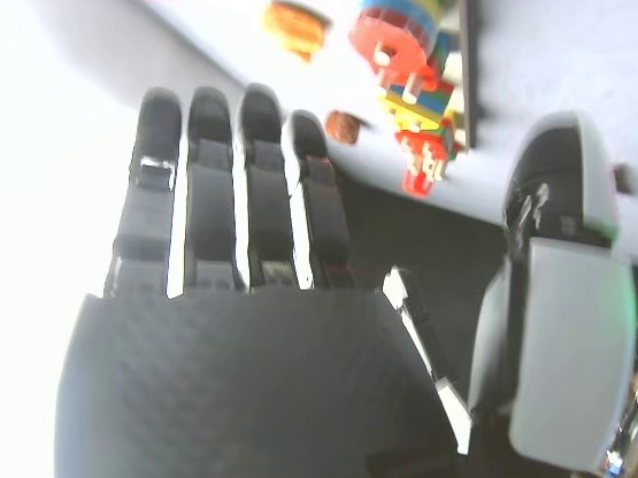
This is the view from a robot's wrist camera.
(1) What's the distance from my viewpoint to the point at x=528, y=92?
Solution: 10.4 inches.
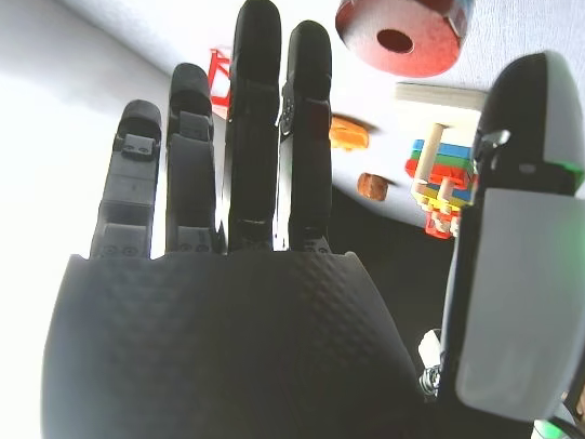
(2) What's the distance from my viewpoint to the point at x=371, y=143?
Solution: 12.4 inches.
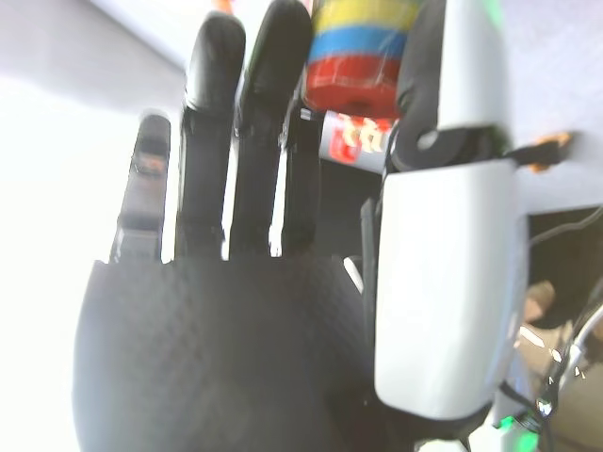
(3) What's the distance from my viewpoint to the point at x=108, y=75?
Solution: 13.1 inches.
